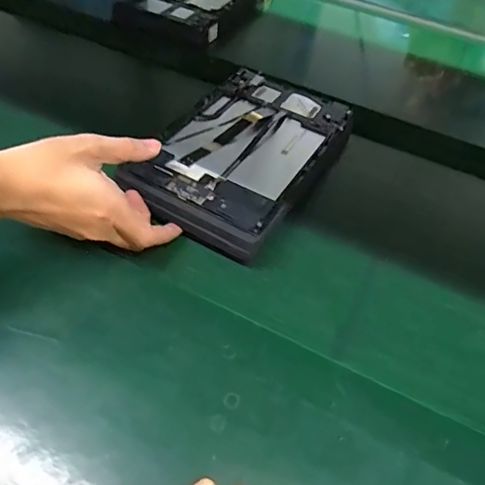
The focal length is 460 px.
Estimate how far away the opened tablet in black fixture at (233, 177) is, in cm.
48.4
